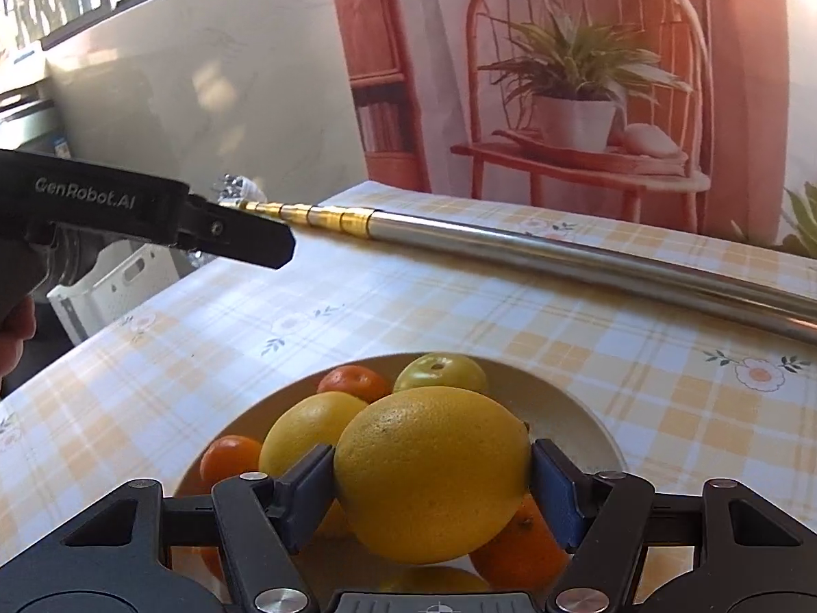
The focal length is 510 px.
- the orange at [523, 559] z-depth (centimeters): 16
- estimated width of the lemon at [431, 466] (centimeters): 5
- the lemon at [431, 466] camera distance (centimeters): 11
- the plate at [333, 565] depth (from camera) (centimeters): 19
